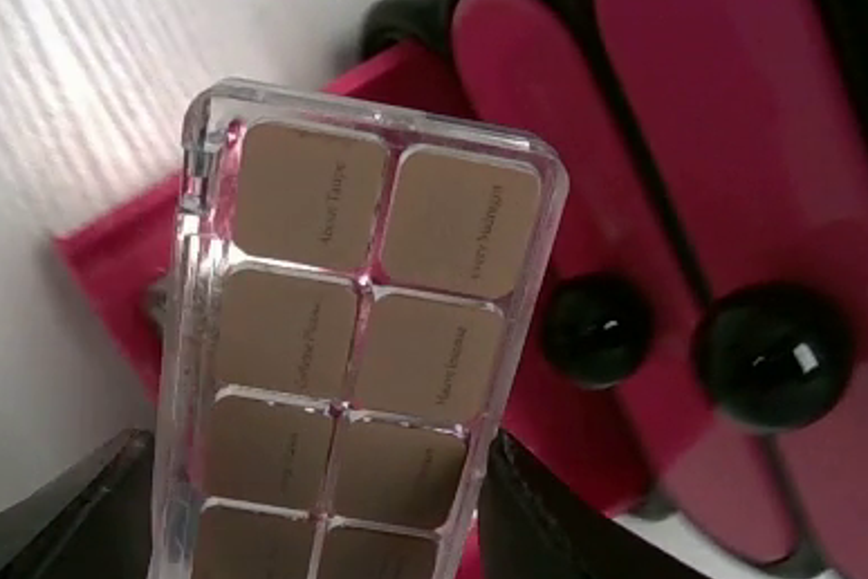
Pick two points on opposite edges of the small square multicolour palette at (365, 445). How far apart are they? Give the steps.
Actual size ≈ 5.0 cm
Endpoints: (159, 414), (482, 464)
Size in pixels = √((482 − 159)² + (464 − 414)²) = 327 px
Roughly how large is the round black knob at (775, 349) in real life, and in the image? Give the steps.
Actual size ≈ 2.8 cm
Endpoints: (740, 420), (806, 289)
Size in pixels = √((806 − 740)² + (420 − 289)²) = 147 px
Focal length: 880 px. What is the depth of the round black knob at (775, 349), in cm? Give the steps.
Depth = focal length × actual size ÷ size in pixels = 880 × 2.8 ÷ 147 = 16.8 cm
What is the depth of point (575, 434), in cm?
31.7
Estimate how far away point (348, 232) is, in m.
0.12
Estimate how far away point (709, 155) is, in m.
0.17
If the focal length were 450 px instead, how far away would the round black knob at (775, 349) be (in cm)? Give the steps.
Depth = focal length × actual size ÷ size in pixels = 450 × 2.8 ÷ 147 = 8.6 cm
